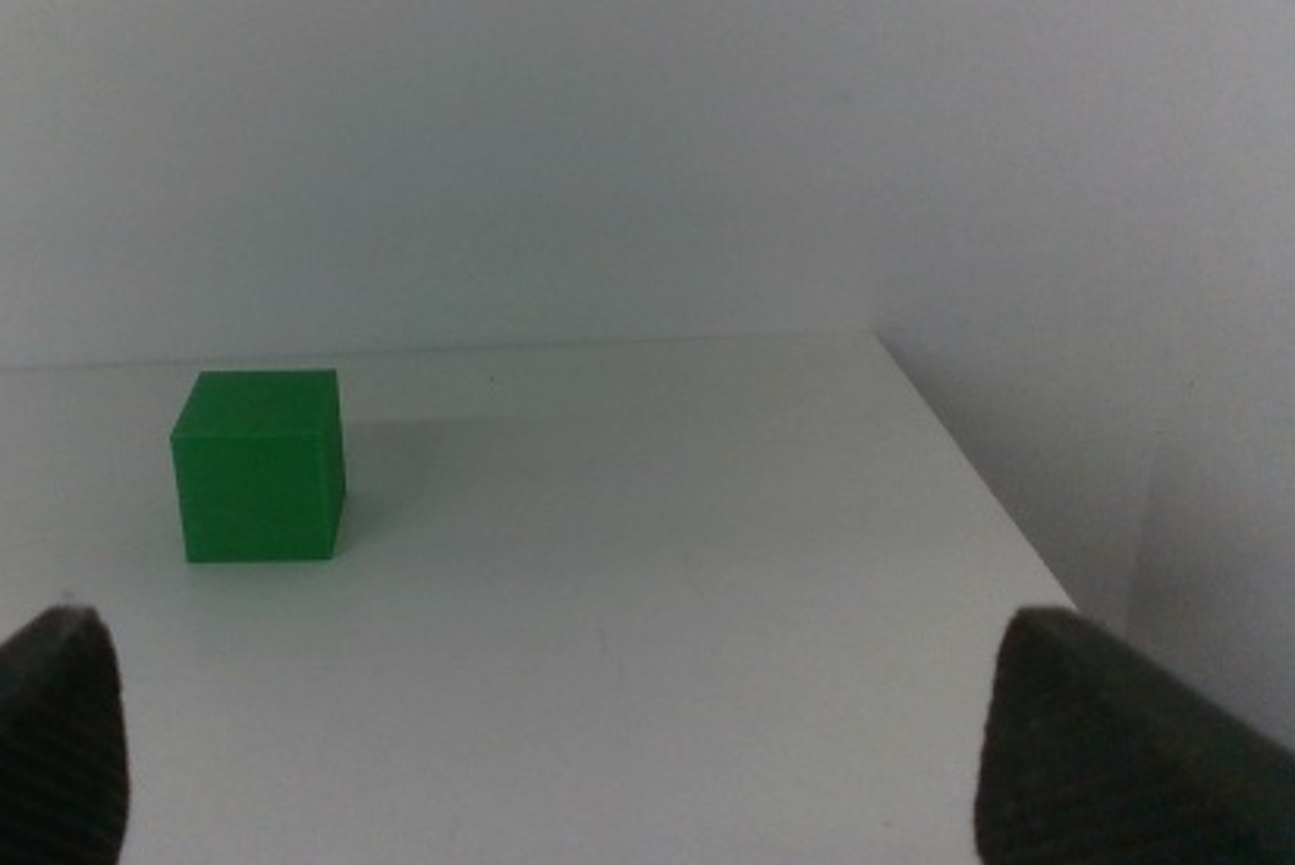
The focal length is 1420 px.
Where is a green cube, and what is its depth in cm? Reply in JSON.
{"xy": [259, 463], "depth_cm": 47.9}
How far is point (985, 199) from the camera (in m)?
0.659
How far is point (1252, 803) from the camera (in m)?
0.085
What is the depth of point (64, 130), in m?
0.626
